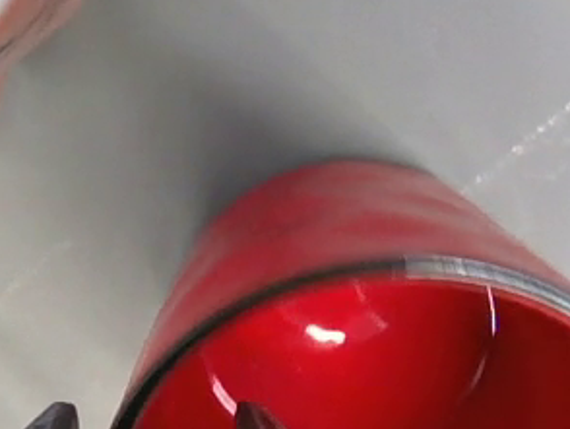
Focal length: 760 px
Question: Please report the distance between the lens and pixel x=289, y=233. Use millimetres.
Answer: 136 millimetres.

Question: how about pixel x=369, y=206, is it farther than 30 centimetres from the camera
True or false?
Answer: False.

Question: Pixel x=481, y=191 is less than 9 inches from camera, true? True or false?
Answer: True.

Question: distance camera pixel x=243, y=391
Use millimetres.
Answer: 190 millimetres.

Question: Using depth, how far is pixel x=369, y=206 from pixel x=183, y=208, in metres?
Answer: 0.058 metres.

